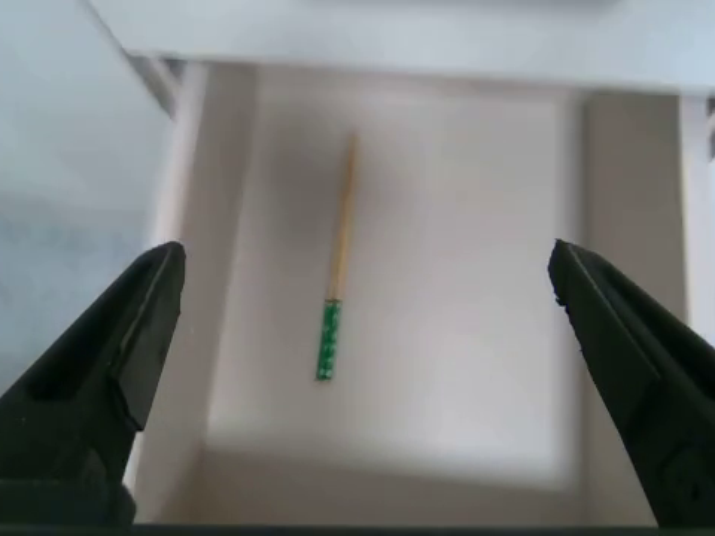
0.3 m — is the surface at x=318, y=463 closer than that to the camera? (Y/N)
N
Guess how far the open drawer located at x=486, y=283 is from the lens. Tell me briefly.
That's 0.471 m.
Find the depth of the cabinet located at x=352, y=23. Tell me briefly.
0.239 m or so.
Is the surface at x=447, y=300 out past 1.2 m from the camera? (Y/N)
N
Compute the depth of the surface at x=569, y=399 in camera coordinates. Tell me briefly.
That's 0.451 m.
